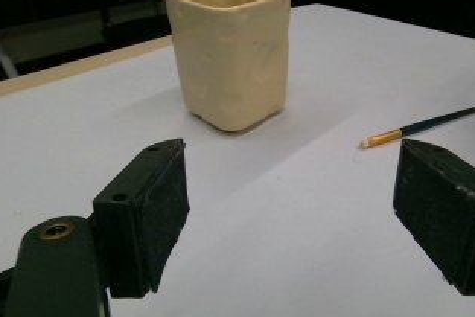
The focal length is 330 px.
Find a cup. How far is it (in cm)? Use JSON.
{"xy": [227, 12], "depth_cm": 23.2}
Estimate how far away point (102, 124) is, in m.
0.319
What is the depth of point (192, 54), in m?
0.270
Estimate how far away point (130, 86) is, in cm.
38.1
